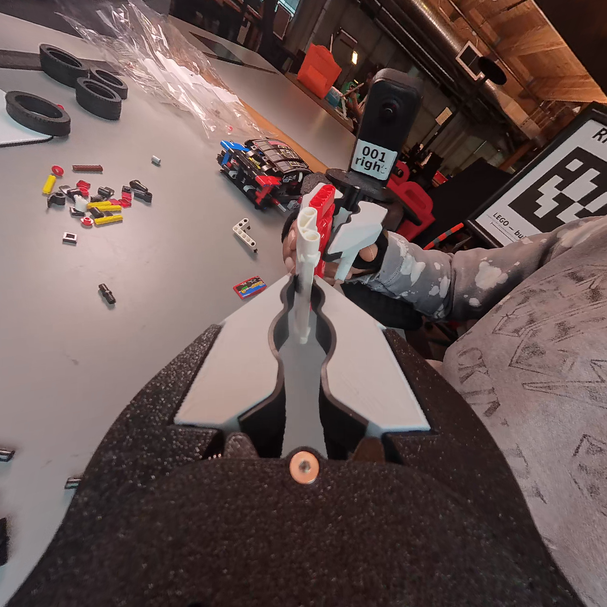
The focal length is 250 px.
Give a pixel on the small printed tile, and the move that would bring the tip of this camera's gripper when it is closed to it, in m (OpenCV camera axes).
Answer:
(249,286), offset (-0.056, -0.003, 0.113)

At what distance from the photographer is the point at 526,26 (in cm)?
391.8

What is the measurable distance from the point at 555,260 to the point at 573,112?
20.715 ft

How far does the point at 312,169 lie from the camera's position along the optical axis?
65.6 centimetres

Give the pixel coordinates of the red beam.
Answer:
(323, 213)

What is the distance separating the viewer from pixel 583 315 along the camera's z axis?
0.737ft

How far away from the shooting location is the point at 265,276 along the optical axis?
0.302 metres

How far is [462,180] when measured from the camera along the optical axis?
3.915 ft

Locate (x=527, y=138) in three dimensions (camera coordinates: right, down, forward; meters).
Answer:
(4.115, -3.025, 4.672)

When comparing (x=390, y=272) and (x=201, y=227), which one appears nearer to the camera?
(x=201, y=227)

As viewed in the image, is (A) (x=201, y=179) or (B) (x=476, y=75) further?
(B) (x=476, y=75)

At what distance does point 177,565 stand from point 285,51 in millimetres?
3670

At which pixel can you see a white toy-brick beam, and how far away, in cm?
(305,262), 11.7 cm

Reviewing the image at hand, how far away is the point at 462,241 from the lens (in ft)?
8.335

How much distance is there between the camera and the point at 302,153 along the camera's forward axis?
2.092 feet

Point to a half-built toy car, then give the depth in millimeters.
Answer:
[262, 170], 367 millimeters

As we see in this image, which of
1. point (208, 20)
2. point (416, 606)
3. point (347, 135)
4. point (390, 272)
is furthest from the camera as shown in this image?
point (208, 20)

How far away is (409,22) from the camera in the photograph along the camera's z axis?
440.8 cm

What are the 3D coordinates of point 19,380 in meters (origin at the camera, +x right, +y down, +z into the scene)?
(-0.149, 0.041, 0.134)

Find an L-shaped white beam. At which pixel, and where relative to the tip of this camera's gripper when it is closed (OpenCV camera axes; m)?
(241, 233), offset (-0.076, -0.071, 0.159)

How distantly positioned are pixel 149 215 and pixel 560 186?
804mm

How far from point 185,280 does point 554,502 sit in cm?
32.4
